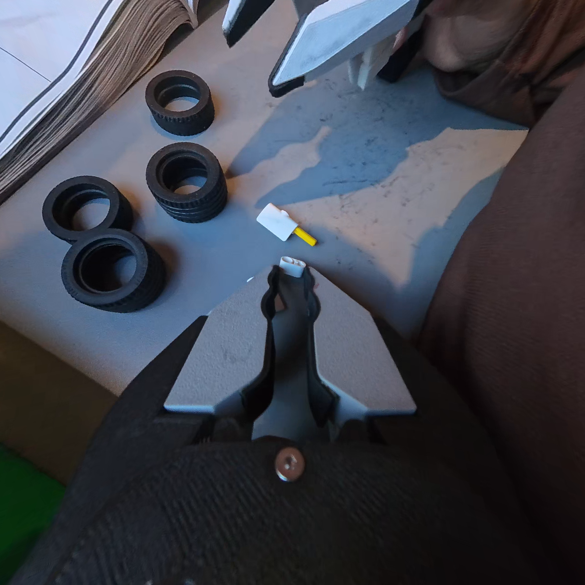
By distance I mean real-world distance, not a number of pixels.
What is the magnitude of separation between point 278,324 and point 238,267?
0.044 metres

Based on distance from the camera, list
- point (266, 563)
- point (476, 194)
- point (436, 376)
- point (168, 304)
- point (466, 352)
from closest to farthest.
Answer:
1. point (266, 563)
2. point (436, 376)
3. point (466, 352)
4. point (168, 304)
5. point (476, 194)

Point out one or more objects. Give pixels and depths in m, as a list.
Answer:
- grey table (395, 202): 0.173 m
- yellow pin (306, 237): 0.156 m
- instruction book (63, 63): 0.151 m

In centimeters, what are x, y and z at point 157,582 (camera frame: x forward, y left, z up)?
(3.7, 2.0, -4.4)

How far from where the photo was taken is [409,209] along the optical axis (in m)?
0.173

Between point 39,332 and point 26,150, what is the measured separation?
111 mm

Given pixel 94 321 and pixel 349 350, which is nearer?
pixel 349 350

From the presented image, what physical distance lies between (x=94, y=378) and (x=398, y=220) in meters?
0.208

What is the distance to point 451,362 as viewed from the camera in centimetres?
13.2

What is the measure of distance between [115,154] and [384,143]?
0.191m

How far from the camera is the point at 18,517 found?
9.3cm

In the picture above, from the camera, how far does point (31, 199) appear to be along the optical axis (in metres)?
0.154

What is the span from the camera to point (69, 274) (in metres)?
0.123

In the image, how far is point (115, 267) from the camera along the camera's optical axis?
0.147 meters

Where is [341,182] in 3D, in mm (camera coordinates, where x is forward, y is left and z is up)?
(174, -35, 78)

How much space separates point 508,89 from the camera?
17.9 centimetres

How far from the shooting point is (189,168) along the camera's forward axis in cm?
15.8

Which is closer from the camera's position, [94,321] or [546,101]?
[94,321]
